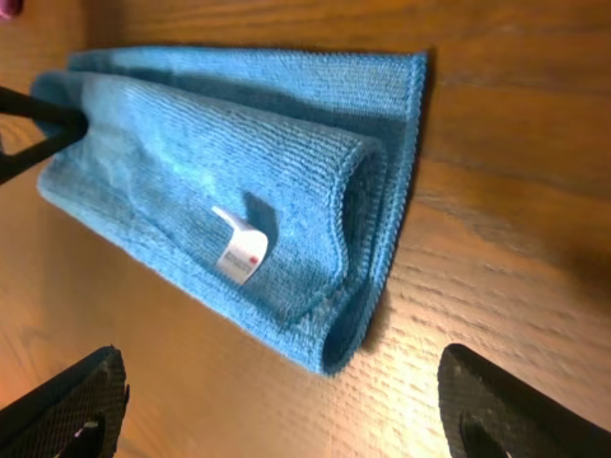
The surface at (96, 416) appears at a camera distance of 0.079 m.
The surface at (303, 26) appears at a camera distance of 0.164 m.
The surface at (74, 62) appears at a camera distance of 0.292 m.
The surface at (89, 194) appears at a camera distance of 0.270 m.
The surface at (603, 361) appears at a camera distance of 0.110 m.
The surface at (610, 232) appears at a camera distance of 0.107 m.
